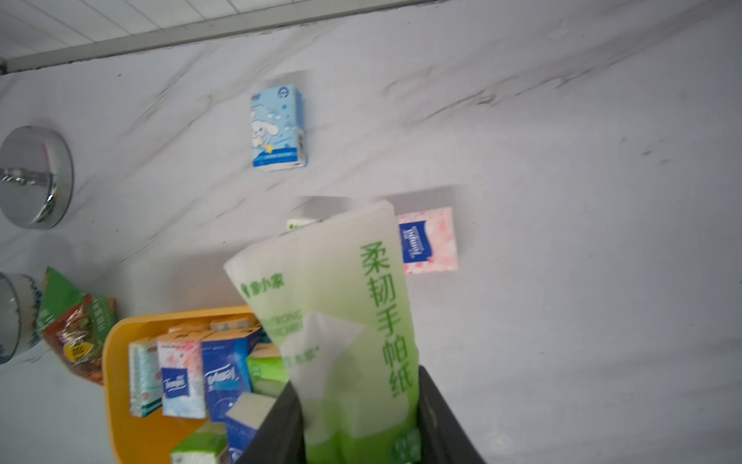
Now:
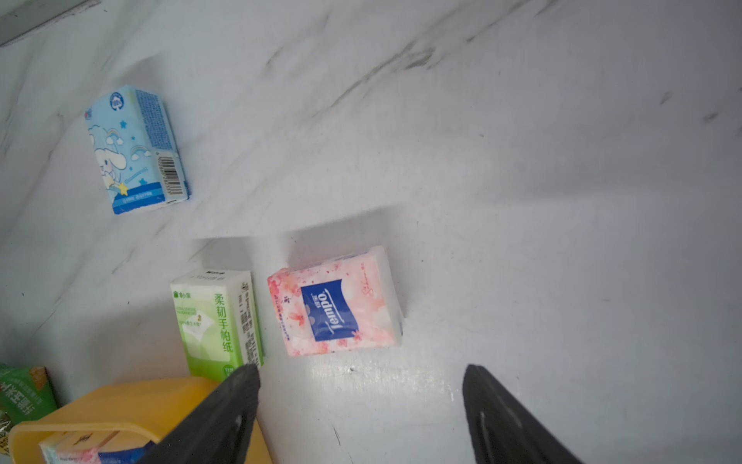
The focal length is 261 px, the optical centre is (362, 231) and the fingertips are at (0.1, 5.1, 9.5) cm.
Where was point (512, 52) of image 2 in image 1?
[542, 104]
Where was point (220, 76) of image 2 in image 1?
[350, 90]
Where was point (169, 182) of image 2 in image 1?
[300, 150]
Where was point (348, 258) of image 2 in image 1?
[429, 209]
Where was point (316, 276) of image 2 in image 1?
[407, 218]
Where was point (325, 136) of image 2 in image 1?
[418, 136]
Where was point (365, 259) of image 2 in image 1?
[443, 209]
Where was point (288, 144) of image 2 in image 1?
[390, 138]
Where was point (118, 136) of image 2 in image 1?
[277, 113]
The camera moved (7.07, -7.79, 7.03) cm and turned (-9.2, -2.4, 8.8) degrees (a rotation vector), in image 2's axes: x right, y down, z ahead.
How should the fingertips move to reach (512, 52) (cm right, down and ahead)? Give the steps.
Same point in image 1: (542, 104)
Lens distortion: small, but non-square pixels can throw off triangulation
Depth by eye ≈ 12.9 cm
Right of the camera ≈ 7.5 cm
Down from the camera ≈ -8.3 cm
From the fingertips = (right, down, depth) - fingertips = (7.5, -8.3, 12.9) - (0.1, 5.1, 9.5) = (7.4, -13.4, 3.4) cm
Between the fingers? no
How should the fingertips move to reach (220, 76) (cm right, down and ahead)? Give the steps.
Same point in image 1: (350, 90)
Lens distortion: small
Without the rotation = (350, 90) rotated by (9.2, 2.4, -8.8) degrees = (333, 34)
Shift in x = 333 - 220 = 113 px
Pixels from centre = 333 - 362 = -29 px
Depth = (focal length × move right - pixels from centre × move ahead) / shift = (261 × 7.07 - (-29) × 7.03) / 113 = (1845.27 - (-203.87)) / 113 = 2049.14 / 113 = 18.1 cm
Right of the camera ≈ -9.8 cm
Down from the camera ≈ -10.1 cm
From the fingertips = (right, down, depth) - fingertips = (-9.8, -10.1, 18.1) - (0.1, 5.1, 9.5) = (-9.9, -15.2, 8.6) cm
Between the fingers? no
